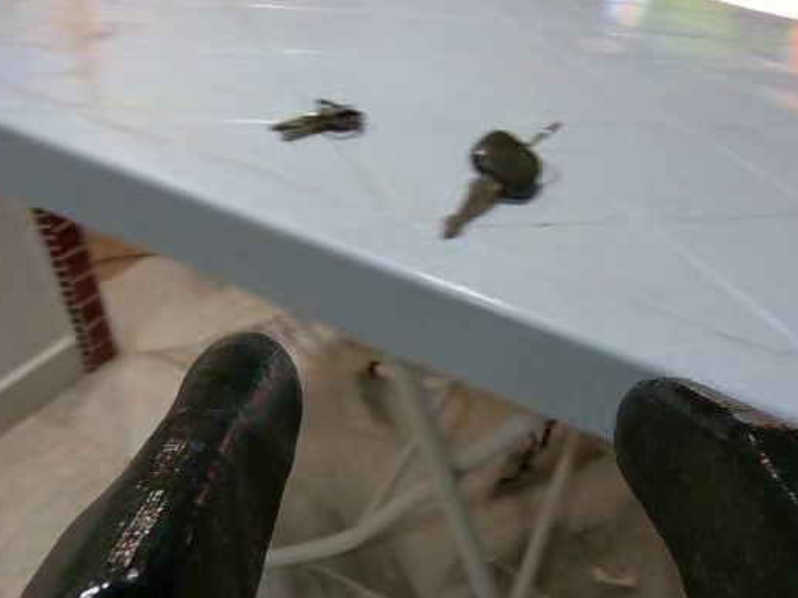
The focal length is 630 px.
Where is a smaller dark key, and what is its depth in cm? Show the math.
Pixel: (319, 122)
Endpoints: (277, 122), (362, 116)
Apparent size = √((362 − 277)² + (122 − 116)²) = 85 px
Actual size ≈ 4.5 cm
Depth = focal length × actual size ÷ apparent size = 630 × 4.5 ÷ 85 = 33.4 cm
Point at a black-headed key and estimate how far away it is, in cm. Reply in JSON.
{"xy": [494, 172], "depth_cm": 28.5}
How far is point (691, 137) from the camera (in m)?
0.371
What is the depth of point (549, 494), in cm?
96.3
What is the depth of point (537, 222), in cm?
27.3
